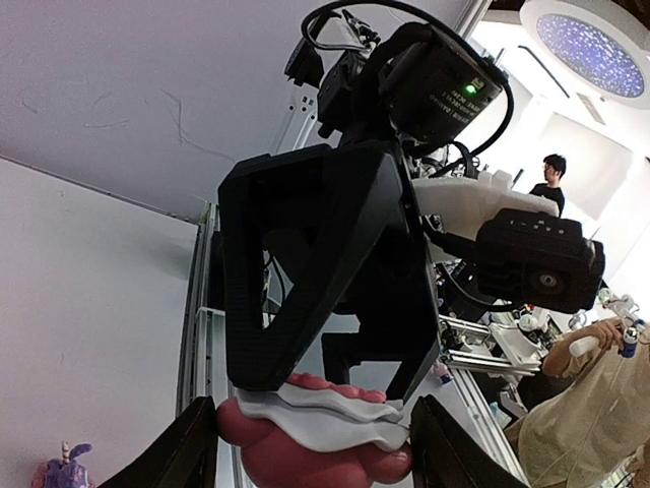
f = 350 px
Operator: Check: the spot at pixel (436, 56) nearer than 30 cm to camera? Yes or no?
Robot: yes
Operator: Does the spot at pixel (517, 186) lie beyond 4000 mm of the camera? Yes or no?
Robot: yes
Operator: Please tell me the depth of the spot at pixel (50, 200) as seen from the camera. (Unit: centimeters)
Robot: 50.2 cm
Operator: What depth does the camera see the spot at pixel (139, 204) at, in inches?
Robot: 26.1 in
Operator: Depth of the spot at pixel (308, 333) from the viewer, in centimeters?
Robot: 8.7 cm
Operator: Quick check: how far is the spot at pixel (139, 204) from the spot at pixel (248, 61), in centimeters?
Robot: 36.5 cm
